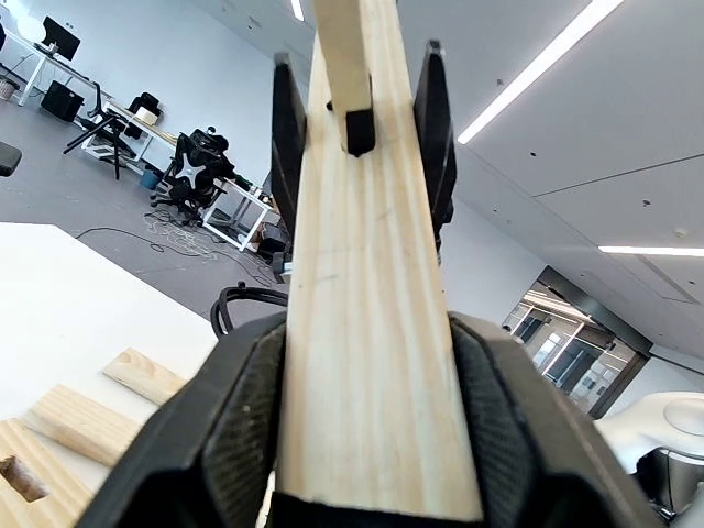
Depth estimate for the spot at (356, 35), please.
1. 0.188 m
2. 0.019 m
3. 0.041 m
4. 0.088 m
4.
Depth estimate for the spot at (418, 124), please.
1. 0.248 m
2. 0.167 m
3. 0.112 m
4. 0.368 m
3.
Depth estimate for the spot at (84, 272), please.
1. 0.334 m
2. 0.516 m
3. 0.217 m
2.
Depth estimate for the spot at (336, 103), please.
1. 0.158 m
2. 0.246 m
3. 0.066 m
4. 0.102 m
4.
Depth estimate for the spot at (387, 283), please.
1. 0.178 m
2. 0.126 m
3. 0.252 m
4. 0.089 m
4.
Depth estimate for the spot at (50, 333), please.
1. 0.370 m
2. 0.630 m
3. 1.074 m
1.
